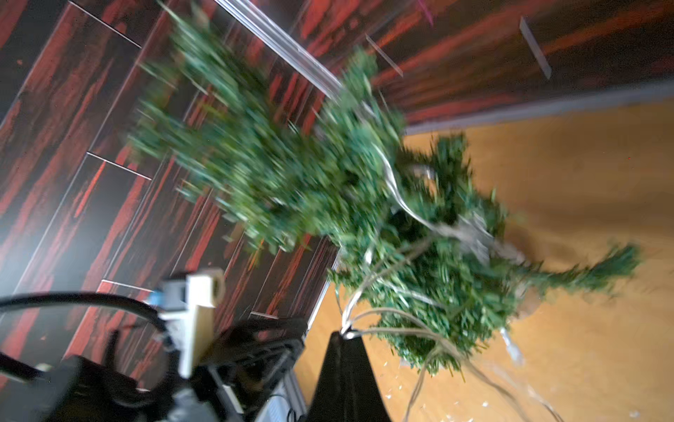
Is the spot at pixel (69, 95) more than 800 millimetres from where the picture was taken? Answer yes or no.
No.

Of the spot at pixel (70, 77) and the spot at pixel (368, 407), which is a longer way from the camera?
The spot at pixel (70, 77).

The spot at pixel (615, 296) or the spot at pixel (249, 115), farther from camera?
The spot at pixel (615, 296).

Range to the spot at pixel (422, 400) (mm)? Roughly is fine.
374 millimetres.

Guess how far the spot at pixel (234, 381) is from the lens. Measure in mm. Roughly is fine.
219 millimetres.

